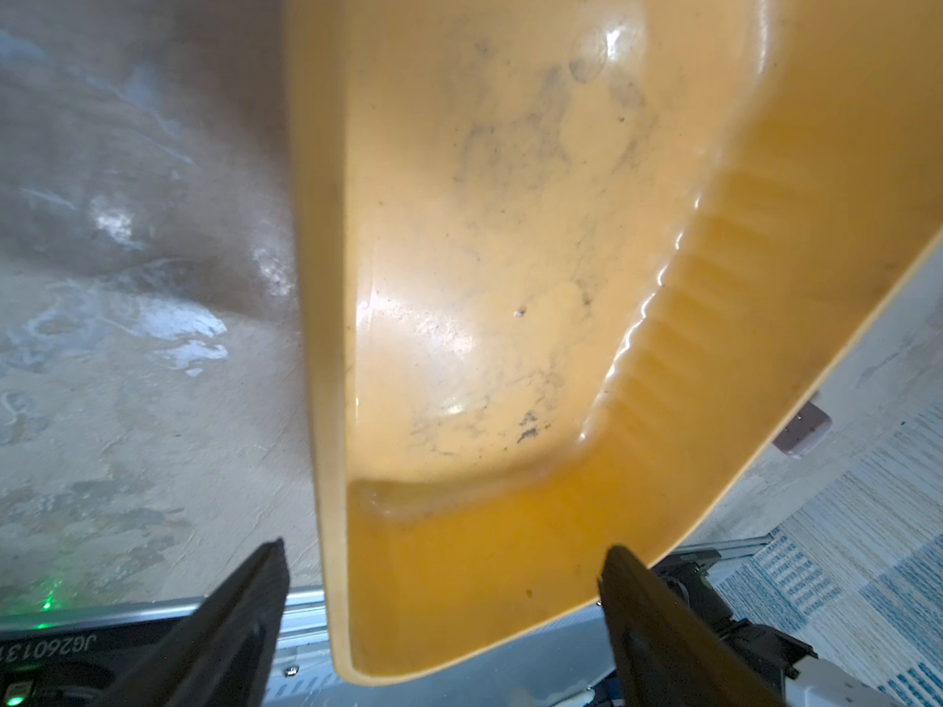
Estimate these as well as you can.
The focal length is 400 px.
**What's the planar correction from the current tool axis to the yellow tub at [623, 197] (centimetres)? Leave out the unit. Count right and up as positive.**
[6.0, 6.7]

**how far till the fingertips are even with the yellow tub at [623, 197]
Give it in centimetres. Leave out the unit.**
8.4

